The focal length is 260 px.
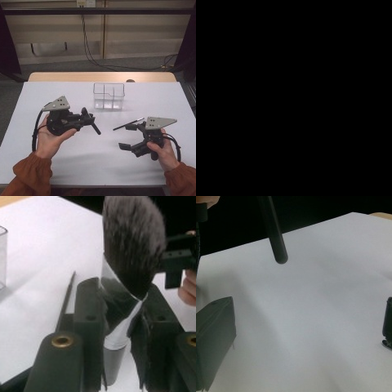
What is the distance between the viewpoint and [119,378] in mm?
287

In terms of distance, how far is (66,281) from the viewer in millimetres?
387

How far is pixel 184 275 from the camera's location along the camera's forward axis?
0.453 metres

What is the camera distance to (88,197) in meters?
1.087

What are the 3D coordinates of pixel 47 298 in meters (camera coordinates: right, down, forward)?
(-0.068, 0.006, 0.350)

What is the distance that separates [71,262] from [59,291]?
7.6 cm

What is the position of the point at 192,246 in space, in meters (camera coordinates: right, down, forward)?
(0.099, -0.051, 0.275)

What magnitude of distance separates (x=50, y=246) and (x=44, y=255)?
2.7 centimetres

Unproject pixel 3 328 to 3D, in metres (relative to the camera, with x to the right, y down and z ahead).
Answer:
(-0.109, 0.040, 0.298)

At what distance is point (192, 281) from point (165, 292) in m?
0.137

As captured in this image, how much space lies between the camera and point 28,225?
47.9 centimetres

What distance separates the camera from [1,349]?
27.9 cm

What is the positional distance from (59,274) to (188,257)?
19.9cm

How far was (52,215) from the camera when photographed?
1.734 feet

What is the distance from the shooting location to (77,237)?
0.487m

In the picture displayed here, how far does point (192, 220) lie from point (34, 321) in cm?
76.4

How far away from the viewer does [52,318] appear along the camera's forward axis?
1.076 feet
